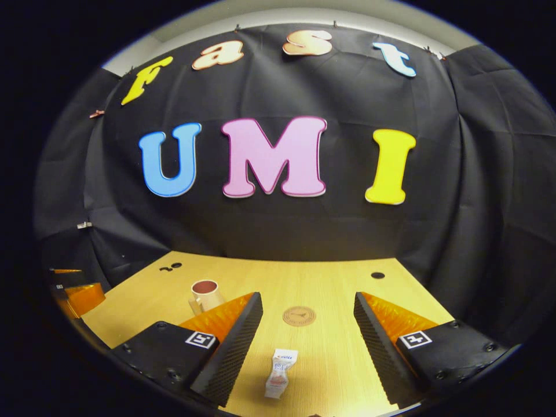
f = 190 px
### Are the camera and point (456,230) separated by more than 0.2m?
yes

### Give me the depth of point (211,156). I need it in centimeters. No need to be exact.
approximately 63cm

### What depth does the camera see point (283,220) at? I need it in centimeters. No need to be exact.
approximately 68cm

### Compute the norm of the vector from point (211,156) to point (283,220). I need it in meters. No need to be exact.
approximately 0.38m

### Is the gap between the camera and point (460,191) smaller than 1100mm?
yes

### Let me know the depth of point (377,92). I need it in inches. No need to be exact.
approximately 19in

